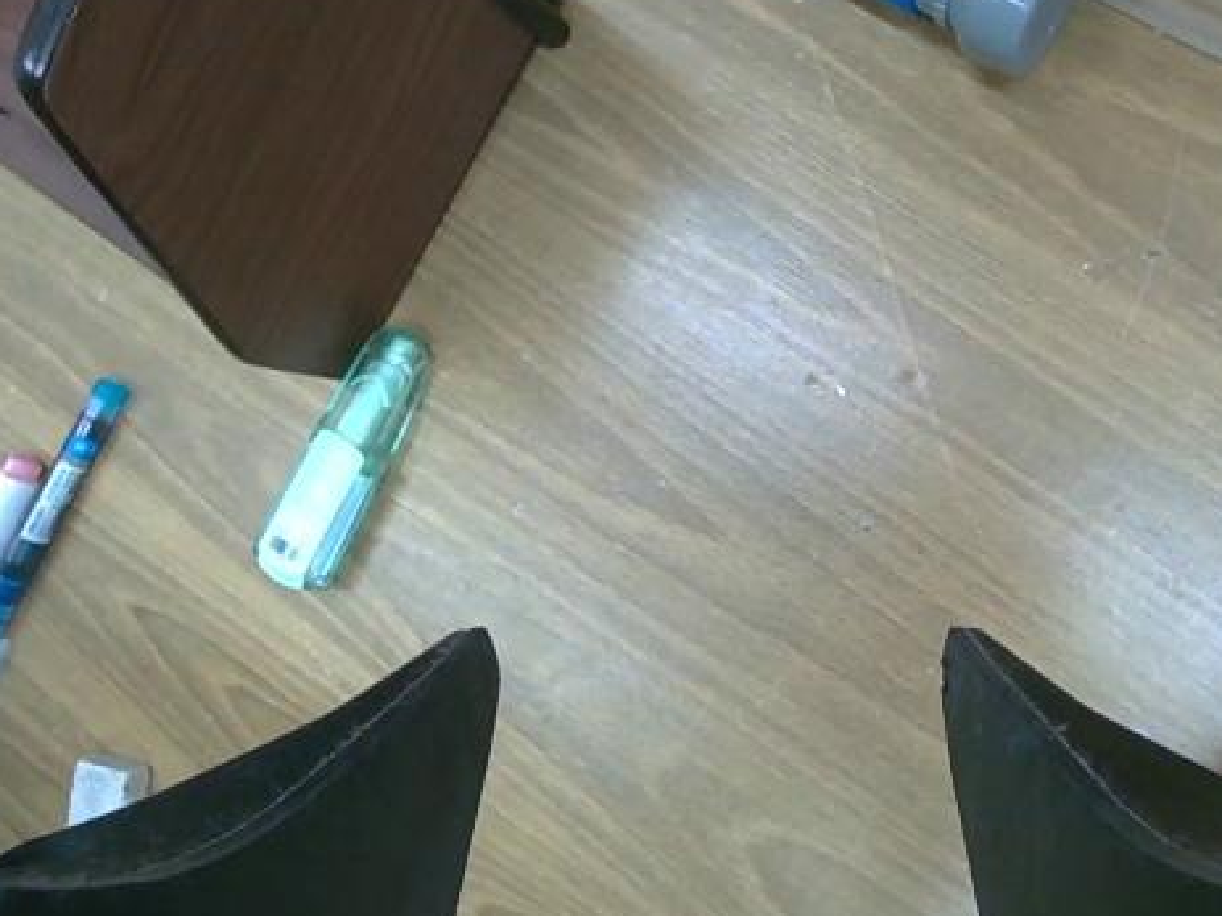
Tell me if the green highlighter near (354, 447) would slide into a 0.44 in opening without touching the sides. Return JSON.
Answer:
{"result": false}
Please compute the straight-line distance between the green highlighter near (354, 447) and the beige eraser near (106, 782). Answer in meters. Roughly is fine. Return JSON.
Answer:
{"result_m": 0.14}
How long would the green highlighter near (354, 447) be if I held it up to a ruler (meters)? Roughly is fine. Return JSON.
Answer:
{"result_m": 0.09}
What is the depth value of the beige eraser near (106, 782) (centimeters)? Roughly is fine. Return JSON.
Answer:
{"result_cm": 33}
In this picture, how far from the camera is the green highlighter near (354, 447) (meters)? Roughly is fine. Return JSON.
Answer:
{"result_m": 0.31}
